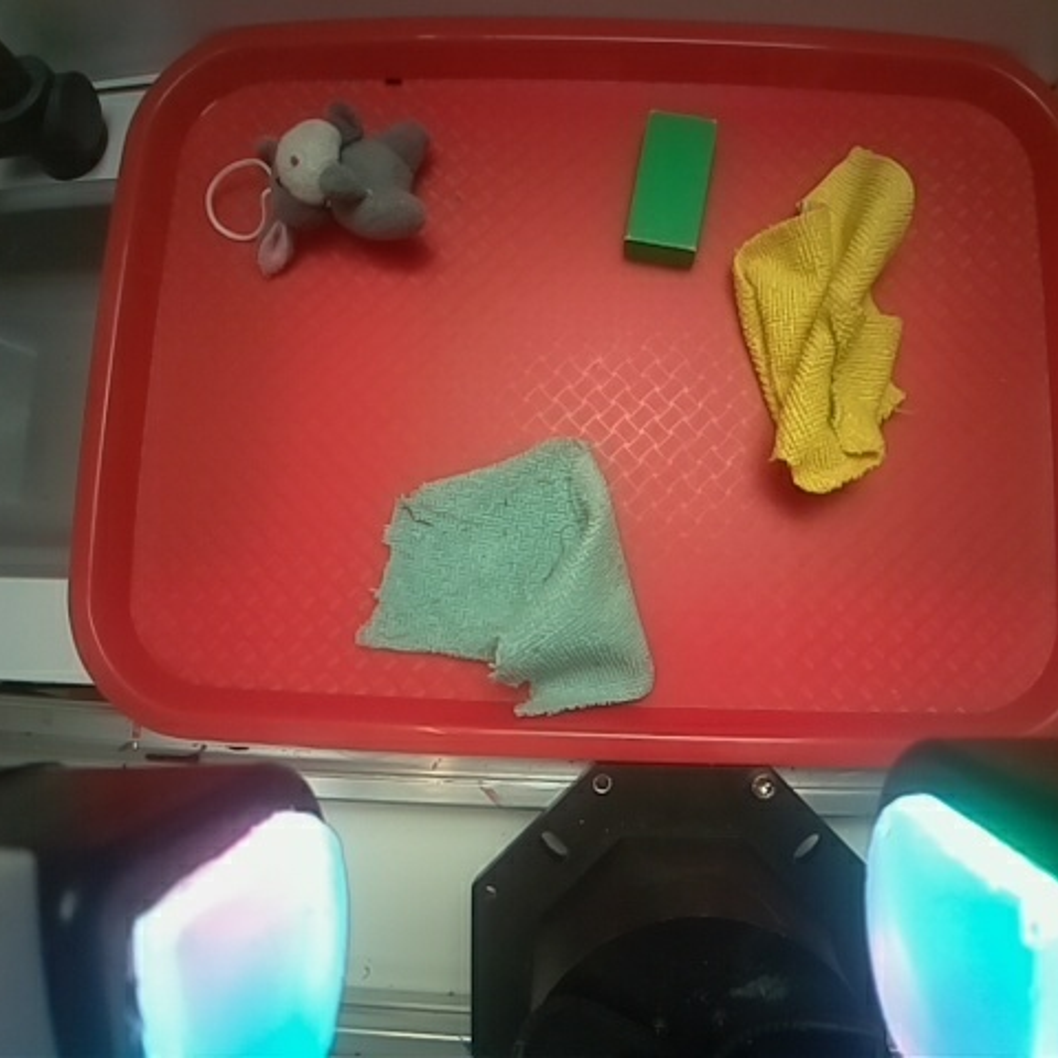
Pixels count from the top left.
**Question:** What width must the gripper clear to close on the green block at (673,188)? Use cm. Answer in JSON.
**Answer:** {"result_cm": 3}

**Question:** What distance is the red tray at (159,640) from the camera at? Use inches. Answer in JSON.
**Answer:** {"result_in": 12}

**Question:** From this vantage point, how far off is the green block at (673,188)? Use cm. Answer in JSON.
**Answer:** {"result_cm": 30}

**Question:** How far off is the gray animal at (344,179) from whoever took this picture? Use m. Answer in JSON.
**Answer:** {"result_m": 0.26}

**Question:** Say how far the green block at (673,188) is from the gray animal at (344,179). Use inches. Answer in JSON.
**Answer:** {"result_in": 5}

